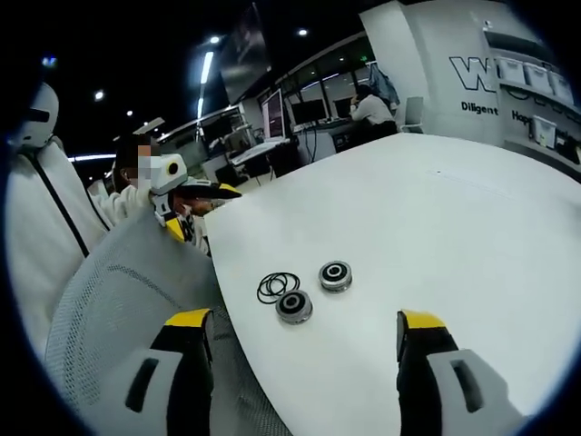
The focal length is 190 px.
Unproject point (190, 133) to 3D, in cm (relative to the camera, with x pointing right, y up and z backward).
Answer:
(-289.7, 241.2, -415.3)

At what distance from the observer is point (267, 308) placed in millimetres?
233

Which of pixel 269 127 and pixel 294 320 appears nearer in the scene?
pixel 294 320

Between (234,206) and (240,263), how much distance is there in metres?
0.31

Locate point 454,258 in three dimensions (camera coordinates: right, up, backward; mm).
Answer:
(215, -48, -198)

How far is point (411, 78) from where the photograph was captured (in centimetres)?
151.3

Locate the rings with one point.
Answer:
(277, 286)

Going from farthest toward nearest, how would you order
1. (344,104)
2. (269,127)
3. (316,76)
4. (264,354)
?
(316,76) → (344,104) → (269,127) → (264,354)

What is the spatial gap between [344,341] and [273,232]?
0.27 meters

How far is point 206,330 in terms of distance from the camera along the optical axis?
112mm

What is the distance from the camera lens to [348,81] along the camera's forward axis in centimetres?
283.7

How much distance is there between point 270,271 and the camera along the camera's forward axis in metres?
0.29

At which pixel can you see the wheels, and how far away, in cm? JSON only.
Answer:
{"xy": [294, 307], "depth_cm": 20.3}

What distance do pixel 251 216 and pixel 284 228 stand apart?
13.6 cm

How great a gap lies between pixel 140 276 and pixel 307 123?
9.128 feet

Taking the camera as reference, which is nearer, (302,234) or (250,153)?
(302,234)

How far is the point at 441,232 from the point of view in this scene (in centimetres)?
24.7

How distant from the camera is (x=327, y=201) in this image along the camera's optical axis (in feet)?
1.46

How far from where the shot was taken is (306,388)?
0.13 meters
